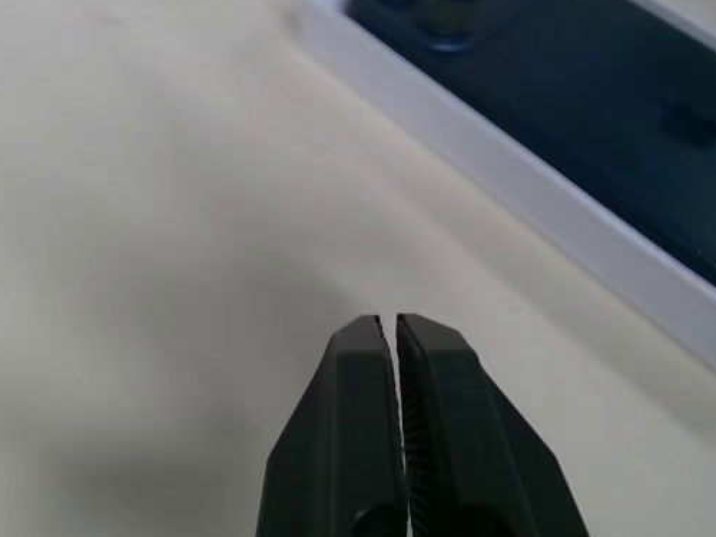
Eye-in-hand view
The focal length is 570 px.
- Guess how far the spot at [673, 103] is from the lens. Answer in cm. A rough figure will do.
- Looks like 17 cm.
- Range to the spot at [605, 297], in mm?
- About 154 mm.
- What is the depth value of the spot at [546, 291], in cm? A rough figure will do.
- Roughly 15 cm.
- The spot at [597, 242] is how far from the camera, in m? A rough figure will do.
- 0.15 m, roughly.
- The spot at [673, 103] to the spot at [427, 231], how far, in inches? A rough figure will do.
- It comes to 3 in.
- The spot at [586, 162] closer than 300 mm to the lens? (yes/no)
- Yes.
